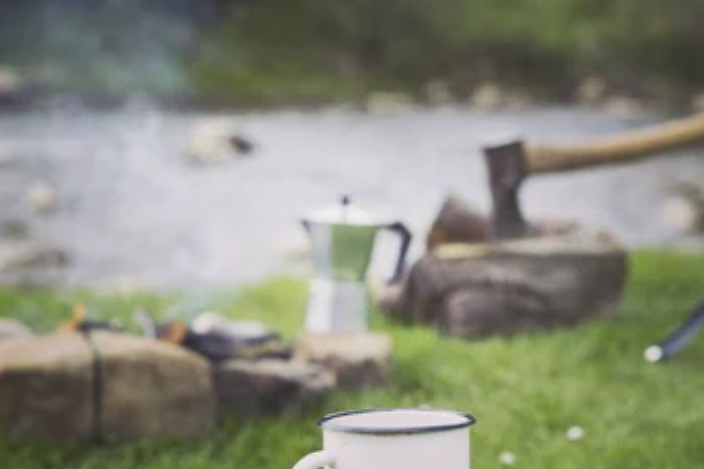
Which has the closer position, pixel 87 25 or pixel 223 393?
pixel 223 393

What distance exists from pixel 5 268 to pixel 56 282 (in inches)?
7.0

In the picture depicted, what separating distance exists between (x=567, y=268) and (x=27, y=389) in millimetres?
1818

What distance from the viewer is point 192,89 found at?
190 inches

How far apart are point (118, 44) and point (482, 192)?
4.77 ft

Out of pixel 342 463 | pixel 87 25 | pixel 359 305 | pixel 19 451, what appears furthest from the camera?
pixel 87 25

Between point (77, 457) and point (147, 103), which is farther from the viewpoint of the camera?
point (147, 103)

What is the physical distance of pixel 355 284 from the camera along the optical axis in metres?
3.81

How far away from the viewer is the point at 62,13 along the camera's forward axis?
460cm

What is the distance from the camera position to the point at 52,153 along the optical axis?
4.73 metres

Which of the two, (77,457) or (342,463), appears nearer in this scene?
(342,463)

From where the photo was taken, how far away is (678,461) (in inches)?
102

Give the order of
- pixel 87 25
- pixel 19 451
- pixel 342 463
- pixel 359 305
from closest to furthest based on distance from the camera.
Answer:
1. pixel 342 463
2. pixel 19 451
3. pixel 359 305
4. pixel 87 25

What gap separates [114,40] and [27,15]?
0.29 m

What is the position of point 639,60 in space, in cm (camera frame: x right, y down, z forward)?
(111, -68, 516)

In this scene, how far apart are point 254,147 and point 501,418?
2.20 meters

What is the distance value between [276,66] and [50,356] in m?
2.27

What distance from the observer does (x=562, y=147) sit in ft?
12.9

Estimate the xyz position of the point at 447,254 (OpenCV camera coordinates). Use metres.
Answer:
(0.29, 0.06, 4.02)

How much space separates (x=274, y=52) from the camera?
4.92 meters

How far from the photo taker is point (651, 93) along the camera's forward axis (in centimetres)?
517

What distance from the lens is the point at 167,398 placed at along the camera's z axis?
2943 millimetres

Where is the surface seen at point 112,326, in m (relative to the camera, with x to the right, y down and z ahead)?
(-0.59, 0.23, 3.35)
